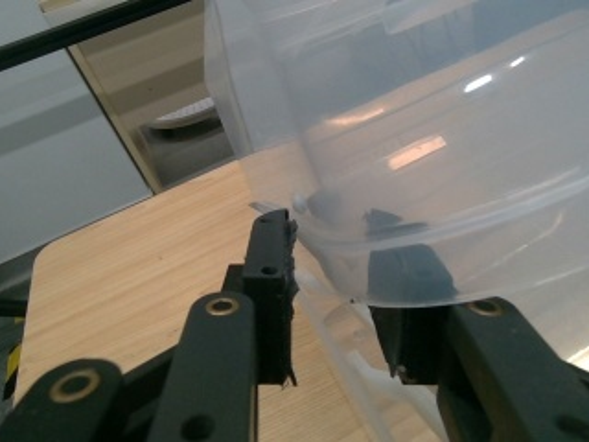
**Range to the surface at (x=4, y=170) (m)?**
1.218

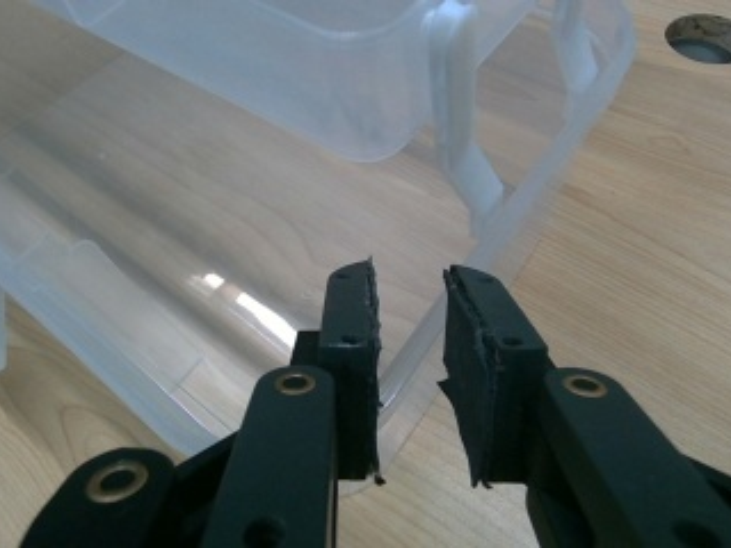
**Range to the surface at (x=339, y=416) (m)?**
0.079

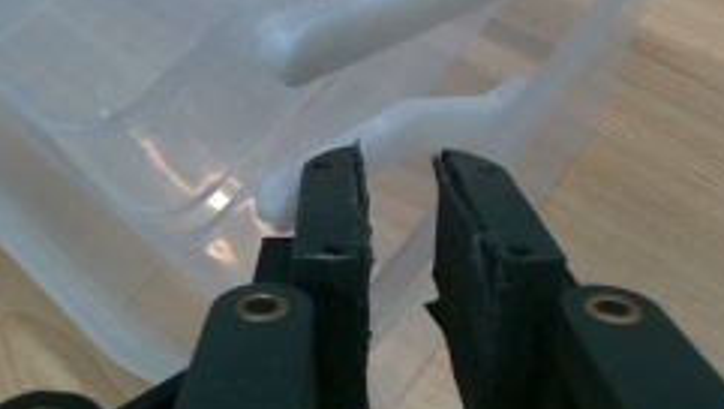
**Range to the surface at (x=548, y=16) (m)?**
0.259

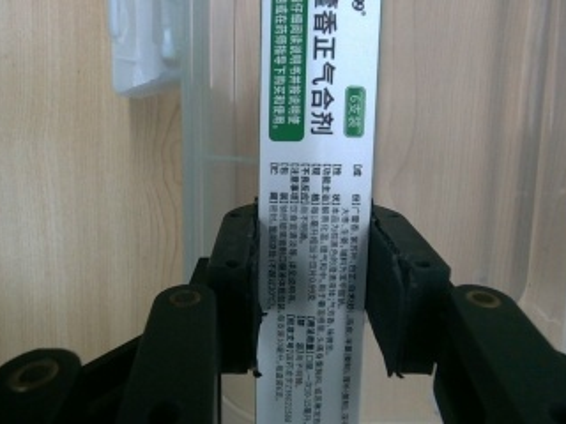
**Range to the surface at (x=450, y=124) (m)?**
0.220

